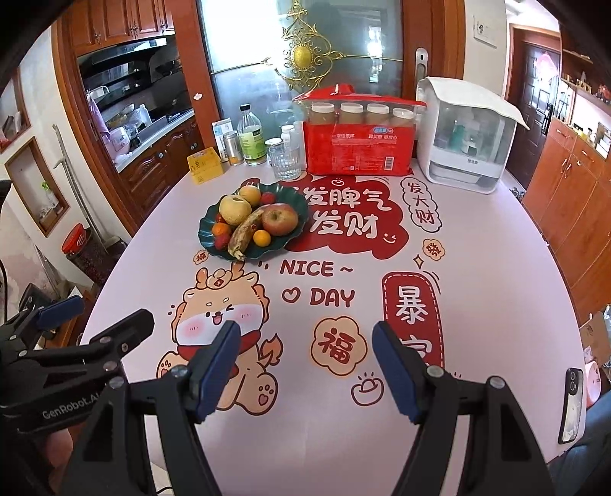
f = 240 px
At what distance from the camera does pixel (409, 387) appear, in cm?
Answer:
7 centimetres.
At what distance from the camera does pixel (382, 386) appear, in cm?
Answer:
27 centimetres.
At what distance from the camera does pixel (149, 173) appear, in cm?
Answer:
125 centimetres.
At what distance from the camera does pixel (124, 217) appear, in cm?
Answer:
106 centimetres.
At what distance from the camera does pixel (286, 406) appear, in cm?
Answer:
27 centimetres.
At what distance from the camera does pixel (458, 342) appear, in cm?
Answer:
30 centimetres.
